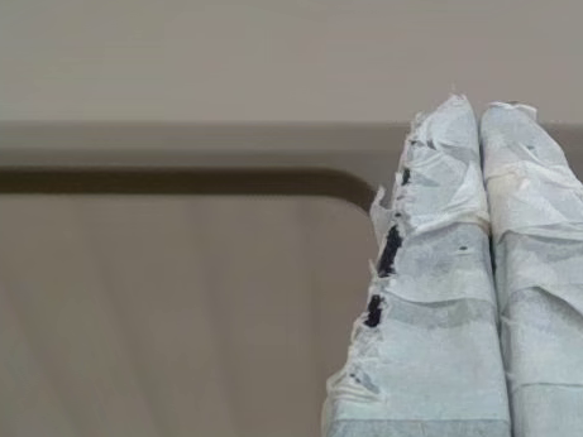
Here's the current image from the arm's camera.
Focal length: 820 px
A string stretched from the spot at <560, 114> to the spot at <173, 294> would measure 0.183 m.
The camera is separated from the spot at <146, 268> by 0.359 m.
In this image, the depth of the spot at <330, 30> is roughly 0.341 m.
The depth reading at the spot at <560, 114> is 0.294 m.
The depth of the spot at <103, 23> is 0.356 m.
